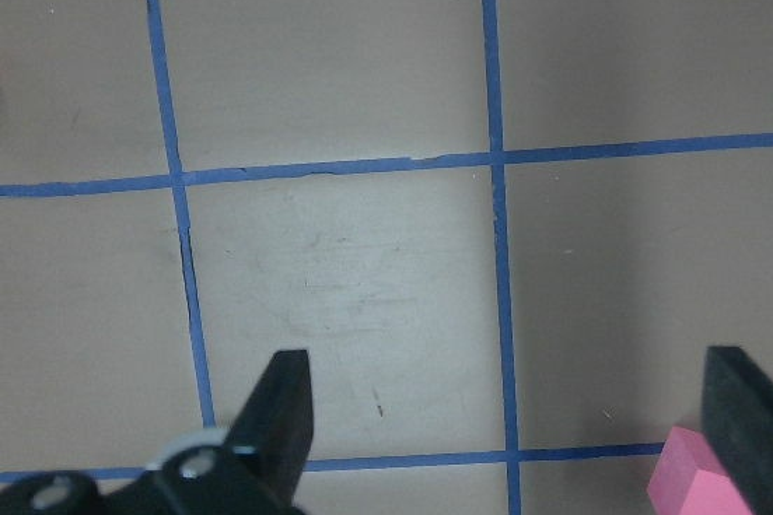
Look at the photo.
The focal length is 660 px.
> Which direction, left or right, aligns the end effector with the pink cube @ column 700, row 484?
Right.
> What advance is still needed to bring the fingertips level with the pink cube @ column 700, row 484?
10.0 inches.
> In the camera's picture, would you move the gripper up or down to point at the pink cube @ column 700, row 484?
Down.
